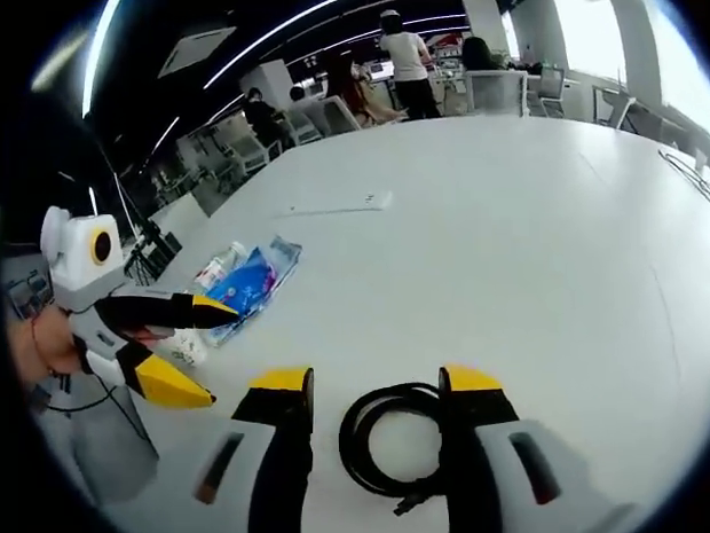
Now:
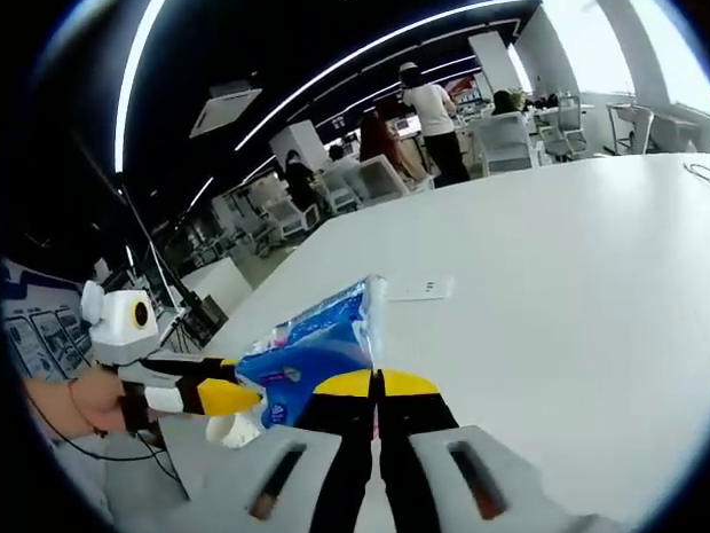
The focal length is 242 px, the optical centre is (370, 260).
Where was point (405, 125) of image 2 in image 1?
[380, 69]
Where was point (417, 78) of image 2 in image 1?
[397, 26]
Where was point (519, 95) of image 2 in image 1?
[502, 56]
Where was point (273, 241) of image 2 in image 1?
[235, 178]
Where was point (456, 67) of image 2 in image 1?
[443, 22]
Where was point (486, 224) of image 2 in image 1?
[433, 153]
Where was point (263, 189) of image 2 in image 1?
[231, 128]
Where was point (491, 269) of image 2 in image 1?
[429, 188]
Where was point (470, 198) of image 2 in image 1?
[424, 133]
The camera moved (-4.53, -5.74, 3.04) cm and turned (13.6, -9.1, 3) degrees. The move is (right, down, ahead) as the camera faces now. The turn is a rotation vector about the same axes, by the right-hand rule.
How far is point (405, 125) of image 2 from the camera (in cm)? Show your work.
Match in image 1: (380, 69)
Lens distortion: too large to triangulate
Depth by eye ≈ 300.4 cm
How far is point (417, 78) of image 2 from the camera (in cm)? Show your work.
Match in image 1: (397, 26)
Lens distortion: too large to triangulate
Depth by eye ≈ 199.4 cm
